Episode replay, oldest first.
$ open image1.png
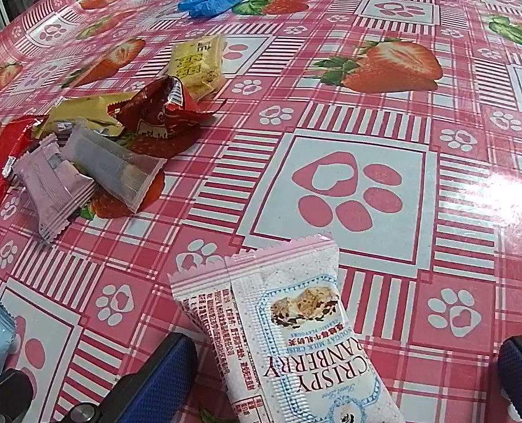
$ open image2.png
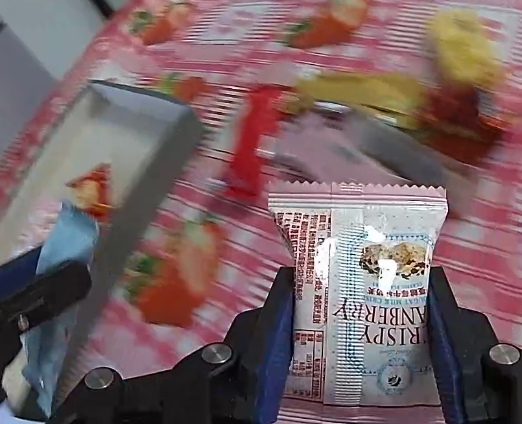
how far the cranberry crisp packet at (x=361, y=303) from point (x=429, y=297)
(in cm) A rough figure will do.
2

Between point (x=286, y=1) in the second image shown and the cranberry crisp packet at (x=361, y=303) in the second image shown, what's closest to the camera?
cranberry crisp packet at (x=361, y=303) in the second image shown

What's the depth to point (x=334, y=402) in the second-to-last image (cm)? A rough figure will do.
8

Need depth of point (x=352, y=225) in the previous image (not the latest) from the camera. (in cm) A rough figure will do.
14

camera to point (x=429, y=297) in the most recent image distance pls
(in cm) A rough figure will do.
10

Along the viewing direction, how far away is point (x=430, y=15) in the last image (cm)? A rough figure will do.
27

